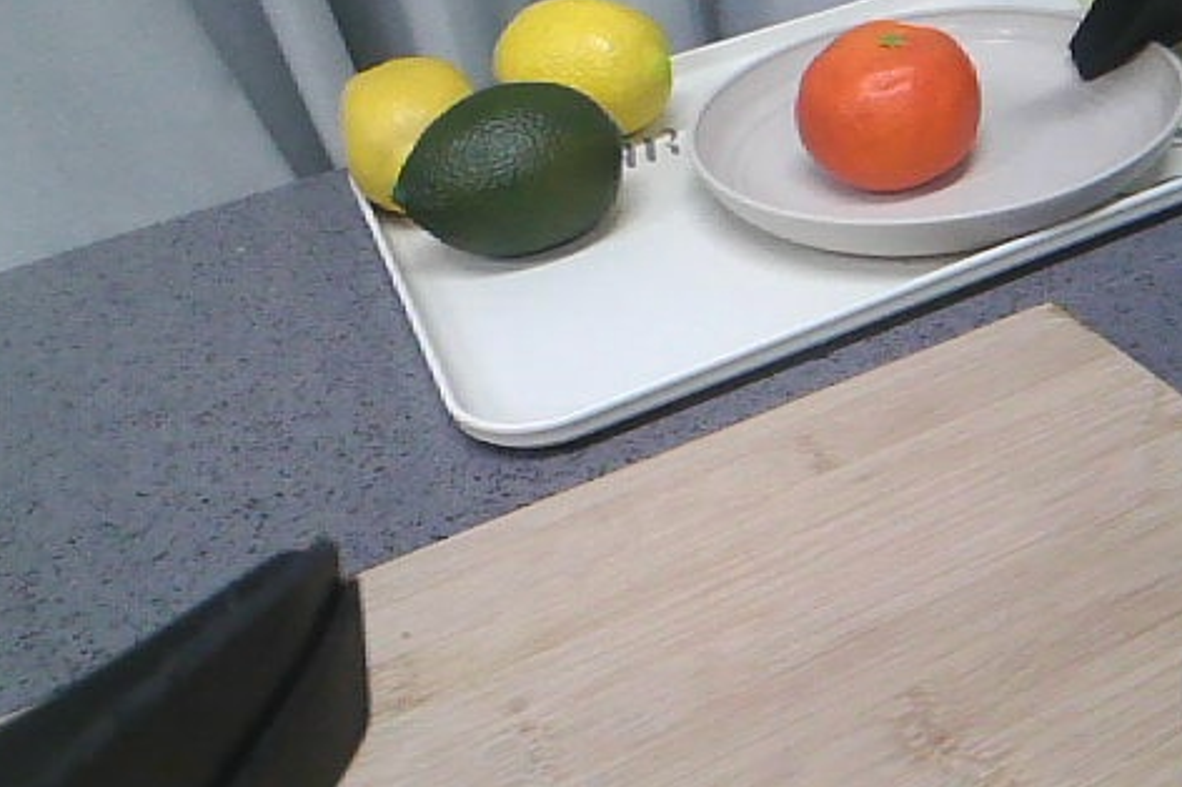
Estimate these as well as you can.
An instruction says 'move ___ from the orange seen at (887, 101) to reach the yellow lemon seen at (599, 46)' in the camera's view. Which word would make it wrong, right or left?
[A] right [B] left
A
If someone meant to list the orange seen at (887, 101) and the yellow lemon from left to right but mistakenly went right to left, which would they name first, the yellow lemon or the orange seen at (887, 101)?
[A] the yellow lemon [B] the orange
B
